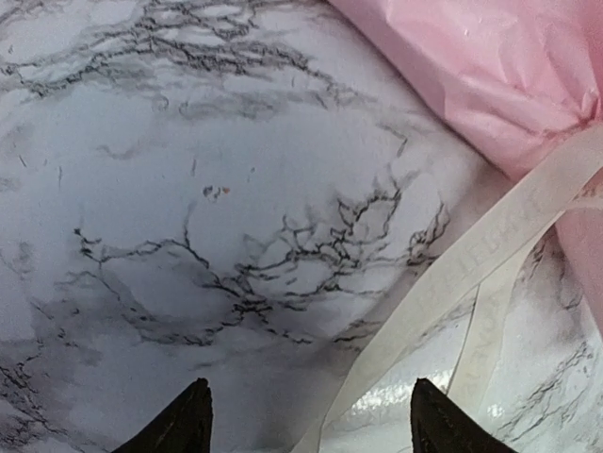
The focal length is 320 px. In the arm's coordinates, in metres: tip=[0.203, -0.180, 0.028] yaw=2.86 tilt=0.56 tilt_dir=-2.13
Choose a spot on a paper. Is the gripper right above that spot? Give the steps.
Paper: pixel (491, 66)
Spot straight below the gripper: (298, 371)
Error right in the image ~ 0.089 m
Error up in the image ~ 0.131 m
Image right, in the arm's axes = (cos(yaw), sin(yaw)) = (cos(2.86), sin(2.86)) = (-0.961, 0.278)
Image up, in the arm's axes = (-sin(yaw), cos(yaw)) = (-0.278, -0.961)
Move = error right * image right + error up * image up = 0.089 * (-0.961, 0.278) + 0.131 * (-0.278, -0.961) = (-0.122, -0.101) m
Target = tip + move = (0.203, -0.180) + (-0.122, -0.101) = (0.081, -0.281) m
Distance to move = sqrt((-0.122)**2 + (-0.101)**2) = 0.158 m
Lined up (within 0.02 m)? 0.158 >= 0.02, so no
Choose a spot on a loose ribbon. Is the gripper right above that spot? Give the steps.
Loose ribbon: pixel (491, 245)
Spot straight below the gripper: (298, 371)
Error right in the image ~ 0.087 m
Error up in the image ~ 0.049 m
Image right, in the arm's axes = (cos(yaw), sin(yaw)) = (cos(2.86), sin(2.86)) = (-0.961, 0.278)
Image up, in the arm's axes = (-sin(yaw), cos(yaw)) = (-0.278, -0.961)
Move = error right * image right + error up * image up = 0.087 * (-0.961, 0.278) + 0.049 * (-0.278, -0.961) = (-0.097, -0.023) m
Target = tip + move = (0.203, -0.180) + (-0.097, -0.023) = (0.106, -0.203) m
Distance to move = sqrt((-0.097)**2 + (-0.023)**2) = 0.100 m
Lined up (within 0.02 m)? 0.100 >= 0.02, so no
